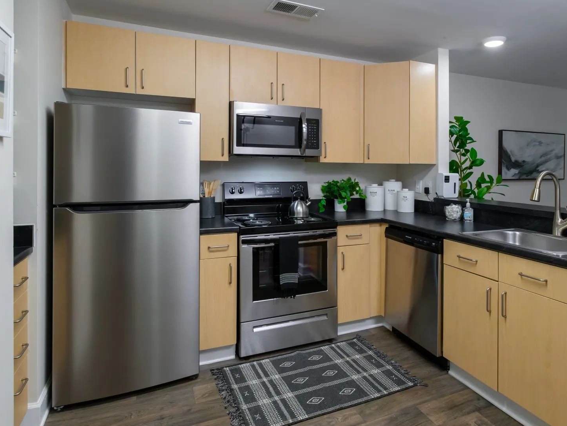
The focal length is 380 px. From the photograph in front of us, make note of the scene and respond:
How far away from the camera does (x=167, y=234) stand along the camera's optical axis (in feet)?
7.39

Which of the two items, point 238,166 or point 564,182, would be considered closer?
point 238,166

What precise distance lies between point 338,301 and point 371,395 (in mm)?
823

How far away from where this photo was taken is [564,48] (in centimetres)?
319

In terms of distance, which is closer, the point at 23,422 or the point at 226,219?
the point at 23,422

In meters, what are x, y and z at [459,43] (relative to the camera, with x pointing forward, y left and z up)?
(3.08, -1.46, 1.41)

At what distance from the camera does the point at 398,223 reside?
2746 millimetres

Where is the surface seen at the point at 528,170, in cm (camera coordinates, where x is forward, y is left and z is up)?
(445, -298, 52)

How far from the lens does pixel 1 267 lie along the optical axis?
132 cm

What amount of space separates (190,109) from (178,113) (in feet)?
2.41

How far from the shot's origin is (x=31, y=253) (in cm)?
193

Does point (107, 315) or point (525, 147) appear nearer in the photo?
point (107, 315)

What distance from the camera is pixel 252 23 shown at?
109 inches

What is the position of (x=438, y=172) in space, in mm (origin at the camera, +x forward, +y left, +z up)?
(3244, -1351, 355)

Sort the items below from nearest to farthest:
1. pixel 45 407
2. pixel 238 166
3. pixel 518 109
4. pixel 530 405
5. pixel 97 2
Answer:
pixel 530 405 → pixel 45 407 → pixel 97 2 → pixel 238 166 → pixel 518 109

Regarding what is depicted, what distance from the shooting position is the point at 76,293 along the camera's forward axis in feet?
6.86

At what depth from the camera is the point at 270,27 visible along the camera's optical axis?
284 cm

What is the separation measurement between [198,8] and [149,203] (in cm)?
133

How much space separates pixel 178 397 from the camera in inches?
87.2

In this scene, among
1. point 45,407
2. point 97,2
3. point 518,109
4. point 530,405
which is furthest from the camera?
point 518,109

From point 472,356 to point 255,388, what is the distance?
126 centimetres

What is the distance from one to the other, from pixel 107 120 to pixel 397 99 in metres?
2.20

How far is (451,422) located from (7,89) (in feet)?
7.80
